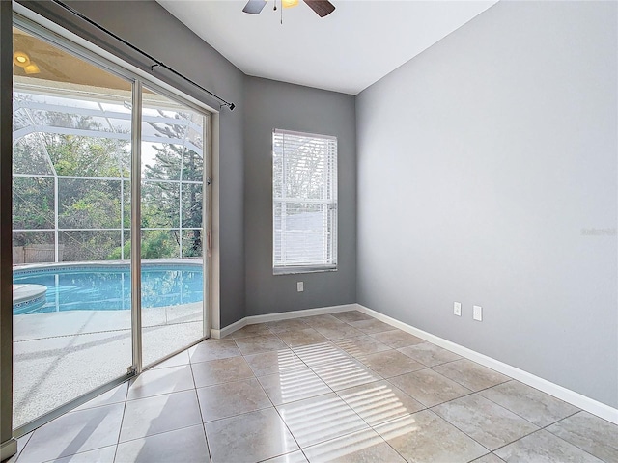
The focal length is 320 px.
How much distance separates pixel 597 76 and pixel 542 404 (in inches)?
78.2

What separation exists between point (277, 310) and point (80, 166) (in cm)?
244

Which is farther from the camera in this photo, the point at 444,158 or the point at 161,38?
the point at 444,158

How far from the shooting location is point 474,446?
1.61 metres

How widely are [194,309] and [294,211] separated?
5.14ft

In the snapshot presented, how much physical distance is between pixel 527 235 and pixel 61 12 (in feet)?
10.3

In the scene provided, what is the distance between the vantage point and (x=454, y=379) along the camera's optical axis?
230 cm

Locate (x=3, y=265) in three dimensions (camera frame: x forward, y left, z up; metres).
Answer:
(1.53, 1.46, -0.16)

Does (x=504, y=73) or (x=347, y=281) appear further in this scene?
(x=347, y=281)

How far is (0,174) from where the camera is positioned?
1.53 meters

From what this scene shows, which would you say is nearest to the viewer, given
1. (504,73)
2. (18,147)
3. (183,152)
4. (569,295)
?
(18,147)

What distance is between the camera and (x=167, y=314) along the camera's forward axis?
2.75 metres

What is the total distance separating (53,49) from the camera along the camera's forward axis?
1853mm

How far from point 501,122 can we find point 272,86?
2.41m

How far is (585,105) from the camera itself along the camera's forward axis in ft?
6.27

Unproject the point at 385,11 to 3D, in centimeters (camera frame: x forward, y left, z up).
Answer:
(245, -59, 169)

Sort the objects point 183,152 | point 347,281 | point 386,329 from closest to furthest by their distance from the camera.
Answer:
point 183,152
point 386,329
point 347,281

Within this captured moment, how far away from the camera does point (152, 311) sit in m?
2.56

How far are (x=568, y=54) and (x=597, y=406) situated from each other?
6.95 feet

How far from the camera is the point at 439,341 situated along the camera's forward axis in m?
2.93

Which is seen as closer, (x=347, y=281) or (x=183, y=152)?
(x=183, y=152)

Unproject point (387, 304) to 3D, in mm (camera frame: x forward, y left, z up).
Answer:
(3619, -888, -823)

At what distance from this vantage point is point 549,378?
6.91ft
